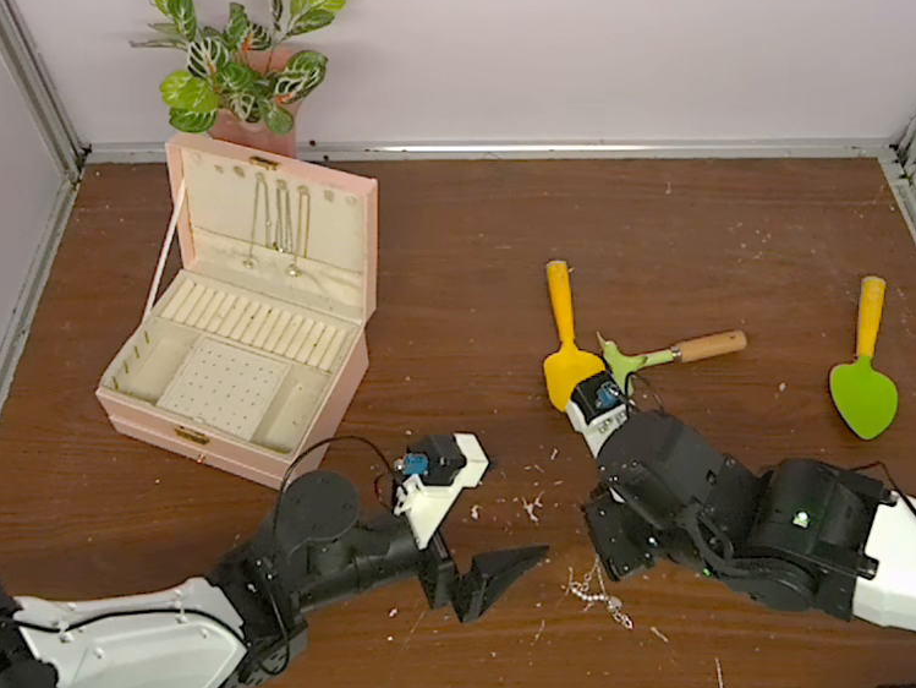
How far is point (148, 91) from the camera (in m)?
0.871
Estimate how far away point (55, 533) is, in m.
0.908
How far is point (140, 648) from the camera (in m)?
0.533
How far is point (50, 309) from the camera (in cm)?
109.5
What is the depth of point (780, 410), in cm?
98.5
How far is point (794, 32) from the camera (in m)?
1.114
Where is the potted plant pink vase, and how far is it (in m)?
(241, 83), 0.906 m
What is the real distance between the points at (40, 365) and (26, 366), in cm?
1.6
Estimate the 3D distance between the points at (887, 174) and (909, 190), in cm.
3.9
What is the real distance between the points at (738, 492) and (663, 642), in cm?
33.7
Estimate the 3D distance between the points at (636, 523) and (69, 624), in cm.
38.8
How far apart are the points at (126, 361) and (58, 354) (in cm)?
16.0
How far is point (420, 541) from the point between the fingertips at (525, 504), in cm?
10.7
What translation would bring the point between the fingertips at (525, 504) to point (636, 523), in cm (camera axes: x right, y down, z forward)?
7.3, -1.8, -10.3
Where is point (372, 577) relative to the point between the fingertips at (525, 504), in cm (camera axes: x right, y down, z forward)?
-12.6, 3.4, -7.1
